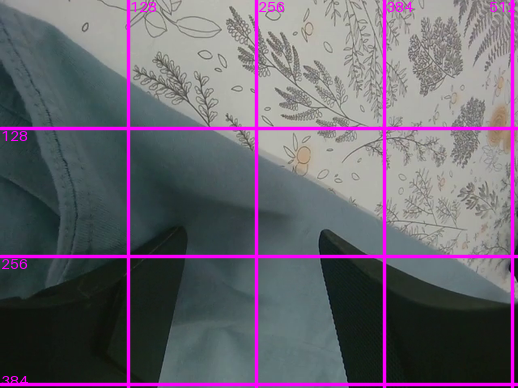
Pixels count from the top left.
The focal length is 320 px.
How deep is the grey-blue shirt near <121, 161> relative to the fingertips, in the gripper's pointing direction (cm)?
0.8 centimeters

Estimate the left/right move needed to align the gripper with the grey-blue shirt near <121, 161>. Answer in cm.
5.0 centimeters to the left

